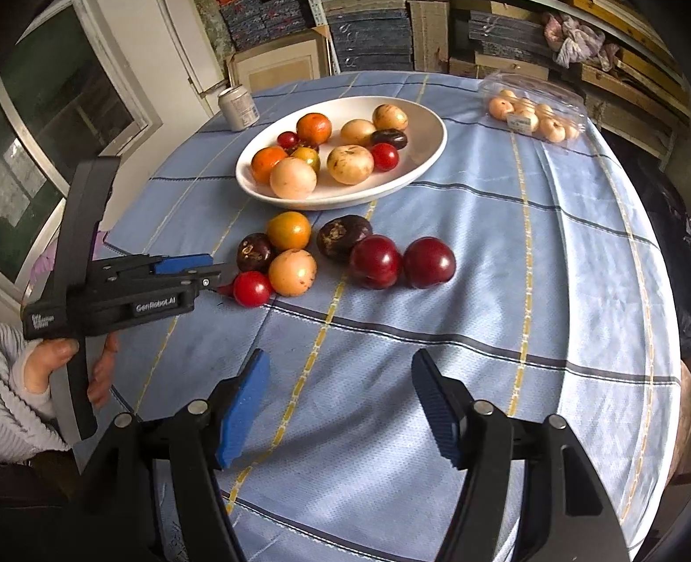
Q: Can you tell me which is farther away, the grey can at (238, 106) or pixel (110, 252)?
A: the grey can at (238, 106)
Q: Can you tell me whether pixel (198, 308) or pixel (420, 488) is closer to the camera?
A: pixel (420, 488)
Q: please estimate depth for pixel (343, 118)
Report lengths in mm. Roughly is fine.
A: 358 mm
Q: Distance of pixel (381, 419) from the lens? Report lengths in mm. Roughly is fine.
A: 161 mm
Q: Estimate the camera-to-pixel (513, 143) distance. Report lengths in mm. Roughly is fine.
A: 283 mm
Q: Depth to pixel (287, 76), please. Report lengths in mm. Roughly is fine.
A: 1079 mm
